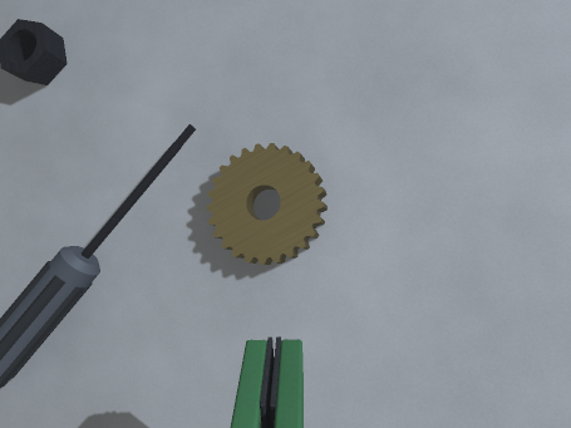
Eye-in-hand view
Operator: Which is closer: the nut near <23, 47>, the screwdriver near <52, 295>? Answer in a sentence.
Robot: Between the nut near <23, 47> and the screwdriver near <52, 295>, the one closer to the camera is the screwdriver.
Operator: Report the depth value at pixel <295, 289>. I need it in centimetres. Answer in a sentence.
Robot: In camera coordinates, pixel <295, 289> has a depth of 16.8 cm.
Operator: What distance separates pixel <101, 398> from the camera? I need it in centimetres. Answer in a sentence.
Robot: The range from the camera to pixel <101, 398> is 18.3 cm.
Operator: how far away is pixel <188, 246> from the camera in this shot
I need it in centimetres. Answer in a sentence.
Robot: The camera sees pixel <188, 246> at a depth of 18.2 cm.
